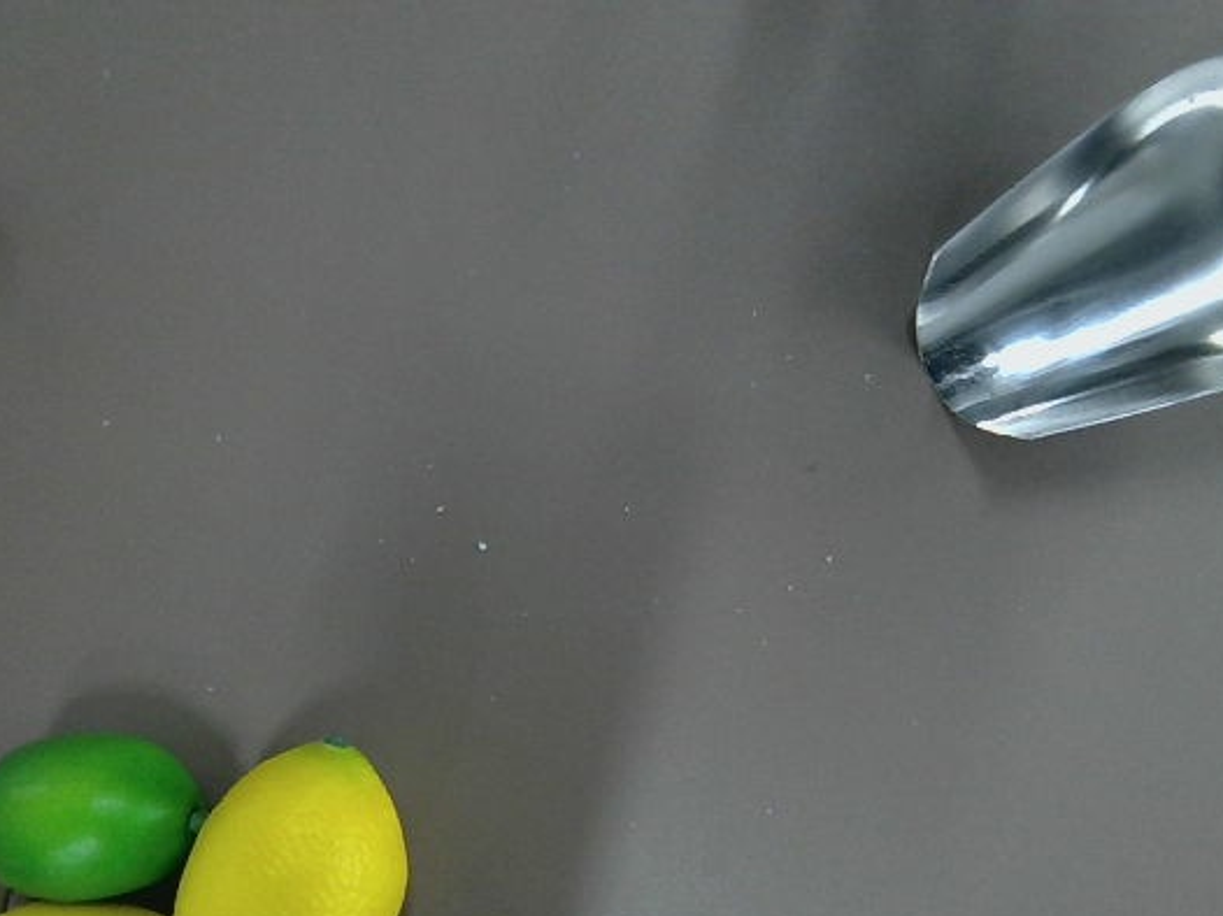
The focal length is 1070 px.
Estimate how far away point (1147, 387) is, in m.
0.339
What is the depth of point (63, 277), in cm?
38.2
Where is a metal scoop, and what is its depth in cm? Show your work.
Location: (1161, 245)
Edge pixels: (1123, 105), (1208, 395)
Apparent size = √((1208 − 1123)² + (395 − 105)²) = 302 px
True size ≈ 9.5 cm
Depth = focal length × true size ÷ apparent size = 1070 × 9.5 ÷ 302 = 33.7 cm
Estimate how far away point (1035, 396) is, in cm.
34.8
